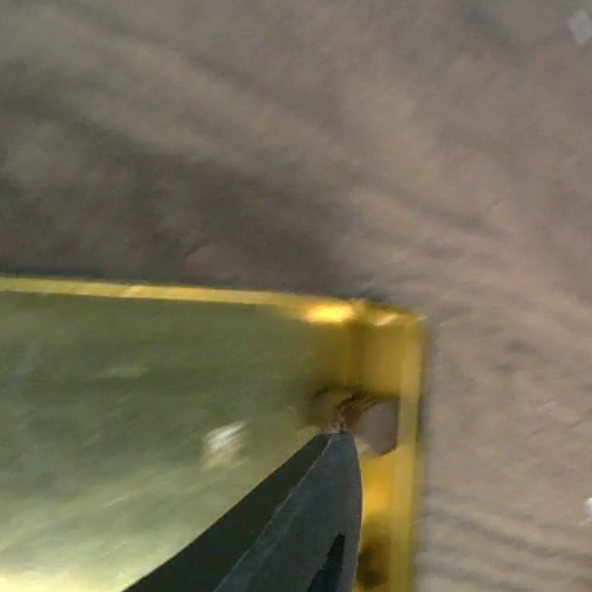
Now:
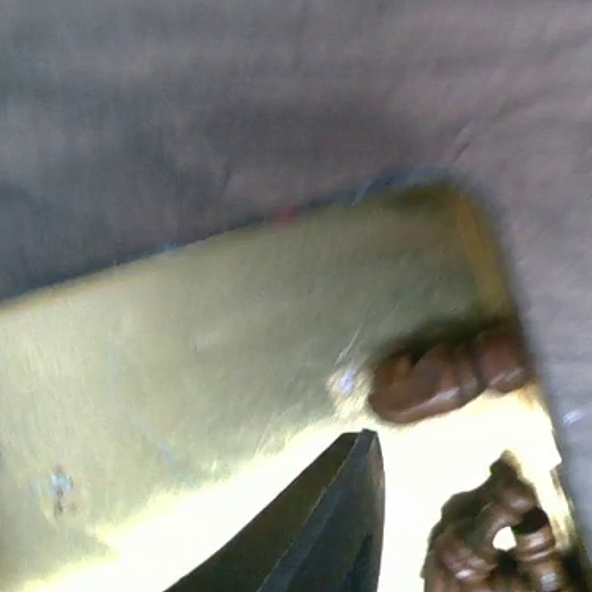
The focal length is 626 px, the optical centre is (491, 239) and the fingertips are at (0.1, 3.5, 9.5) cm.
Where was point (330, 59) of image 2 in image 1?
[304, 199]
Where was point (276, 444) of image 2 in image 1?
[141, 478]
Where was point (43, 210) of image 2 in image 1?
[29, 216]
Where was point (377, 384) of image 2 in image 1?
[253, 445]
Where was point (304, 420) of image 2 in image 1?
[175, 463]
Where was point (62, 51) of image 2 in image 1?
[113, 107]
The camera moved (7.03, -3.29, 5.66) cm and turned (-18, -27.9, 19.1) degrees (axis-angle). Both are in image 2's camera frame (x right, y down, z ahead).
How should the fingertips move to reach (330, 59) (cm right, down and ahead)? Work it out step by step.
Match in image 1: (304, 199)
Lens distortion: small
With the camera's turn undone = (304, 199) rotated by (18, 27.9, -19.1) degrees = (573, 10)
Disparity in x = 573 - 330 = 243 px
Pixels from centre = 573 - 491 = 82 px
Depth = (focal length * move right - pixels from centre * move ahead) / disparity = (626 * 7.03 - 82 * 5.66) / 243 = (4400.78 - 464.12) / 243 = 3936.66 / 243 = 16.2 cm
Right of the camera = (x - centre x) * depth / focal length = (330 - 491) * 16.2 / 626 = -4.2 cm
Down from the camera = (y - centre y) * depth / focal length = (59 - 239) * 16.2 / 626 = -4.7 cm
Offset = (right, down, depth) - fingertips = (-4.2, -4.7, 16.2) - (0.1, 3.5, 9.5) = (-4.3, -8.2, 6.7) cm
Between the fingers? no
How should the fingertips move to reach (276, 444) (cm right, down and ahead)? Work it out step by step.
Match in image 1: (141, 478)
Lens distortion: small
With the camera's turn undone = (141, 478) rotated by (18, 27.9, -19.1) degrees = (534, 294)
Disparity in x = 534 - 276 = 258 px
Pixels from centre = 534 - 491 = 43 px
Depth = (focal length * move right - pixels from centre * move ahead) / disparity = (626 * 7.03 - 43 * 5.66) / 258 = (4400.78 - 243.38) / 258 = 4157.4 / 258 = 16.1 cm
Right of the camera = (x - centre x) * depth / focal length = (276 - 491) * 16.1 / 626 = -5.5 cm
Down from the camera = (y - centre y) * depth / focal length = (444 - 239) * 16.1 / 626 = 5.3 cm
Offset = (right, down, depth) - fingertips = (-5.5, 5.3, 16.1) - (0.1, 3.5, 9.5) = (-5.6, 1.8, 6.6) cm
Between the fingers? no
